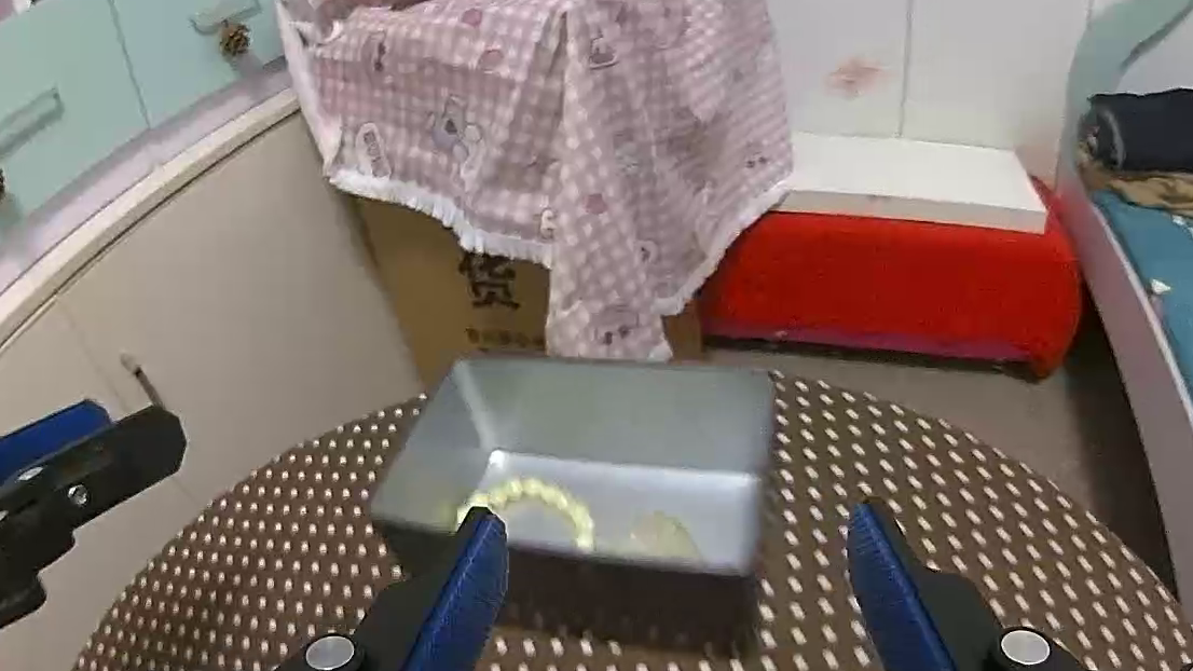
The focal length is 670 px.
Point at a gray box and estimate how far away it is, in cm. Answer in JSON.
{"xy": [660, 456], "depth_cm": 30.9}
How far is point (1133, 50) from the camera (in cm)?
106.0
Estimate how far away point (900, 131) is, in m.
1.39
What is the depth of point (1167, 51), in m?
1.03
